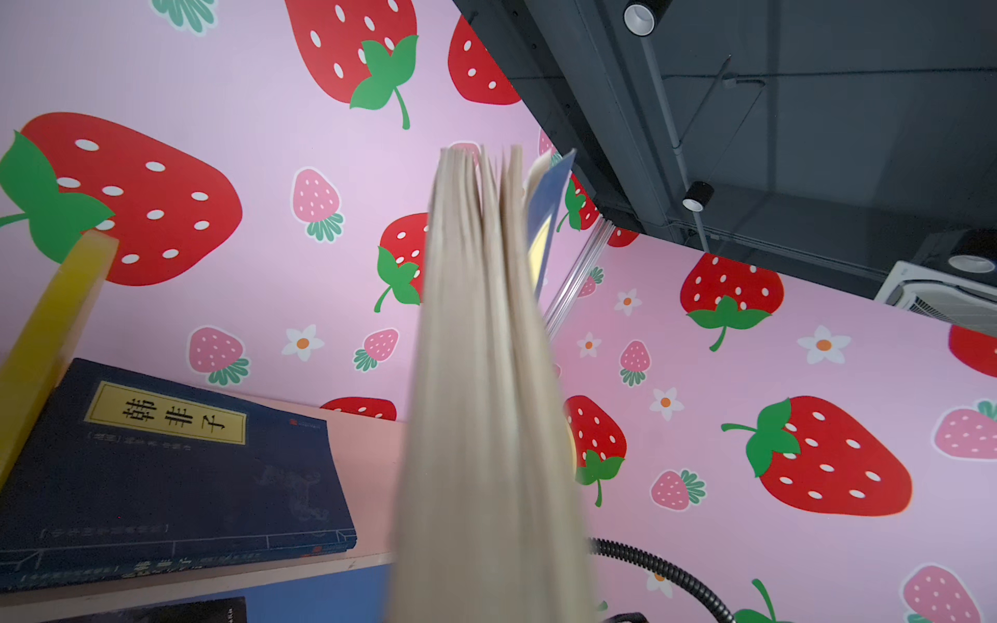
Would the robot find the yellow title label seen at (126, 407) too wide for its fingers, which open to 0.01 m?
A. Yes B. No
A.
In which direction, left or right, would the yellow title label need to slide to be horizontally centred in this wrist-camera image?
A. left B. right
B.
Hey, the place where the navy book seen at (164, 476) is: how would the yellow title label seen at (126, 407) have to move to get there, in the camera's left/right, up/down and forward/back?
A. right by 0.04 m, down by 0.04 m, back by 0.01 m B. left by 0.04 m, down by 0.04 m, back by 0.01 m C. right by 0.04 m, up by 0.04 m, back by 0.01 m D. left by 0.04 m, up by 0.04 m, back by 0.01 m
A.
